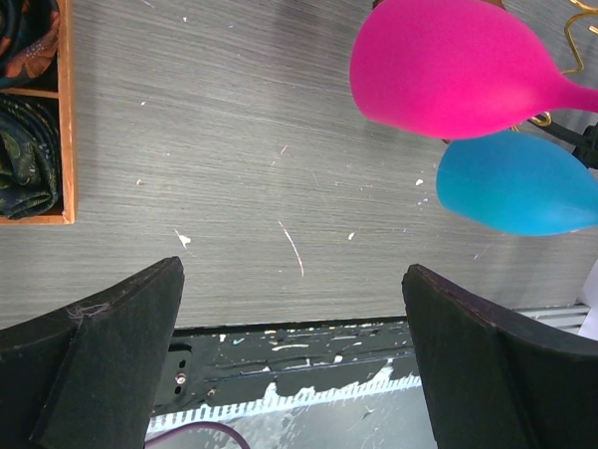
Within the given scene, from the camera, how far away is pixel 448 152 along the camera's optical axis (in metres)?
0.318

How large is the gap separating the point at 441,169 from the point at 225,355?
305 mm

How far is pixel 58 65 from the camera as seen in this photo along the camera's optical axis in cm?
23.8

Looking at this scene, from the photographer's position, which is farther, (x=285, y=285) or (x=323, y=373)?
(x=323, y=373)

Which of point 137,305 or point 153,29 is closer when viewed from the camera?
point 137,305

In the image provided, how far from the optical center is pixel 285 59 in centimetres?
34.5

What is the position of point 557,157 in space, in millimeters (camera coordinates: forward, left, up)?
(274, -184, 47)

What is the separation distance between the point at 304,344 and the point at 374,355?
0.126 metres

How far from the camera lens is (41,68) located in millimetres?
220

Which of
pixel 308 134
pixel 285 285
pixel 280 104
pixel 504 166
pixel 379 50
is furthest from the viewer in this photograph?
pixel 285 285

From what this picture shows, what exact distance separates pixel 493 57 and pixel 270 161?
22.9cm

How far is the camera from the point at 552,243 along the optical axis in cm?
64.9

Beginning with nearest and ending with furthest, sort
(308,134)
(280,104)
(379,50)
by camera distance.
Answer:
(379,50)
(280,104)
(308,134)

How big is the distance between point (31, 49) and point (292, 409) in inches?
19.14

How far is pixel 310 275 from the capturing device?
1.485 feet

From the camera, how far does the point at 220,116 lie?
0.340m

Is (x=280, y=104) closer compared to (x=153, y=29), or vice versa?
(x=153, y=29)

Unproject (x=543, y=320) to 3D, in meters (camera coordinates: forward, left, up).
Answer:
(0.738, -0.466, -0.182)

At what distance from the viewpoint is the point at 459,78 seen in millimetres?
193

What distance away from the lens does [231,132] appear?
350 millimetres

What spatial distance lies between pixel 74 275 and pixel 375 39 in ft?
1.009

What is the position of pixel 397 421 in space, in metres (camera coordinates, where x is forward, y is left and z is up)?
(0.648, -0.164, -0.329)

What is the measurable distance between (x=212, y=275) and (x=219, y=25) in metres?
0.230
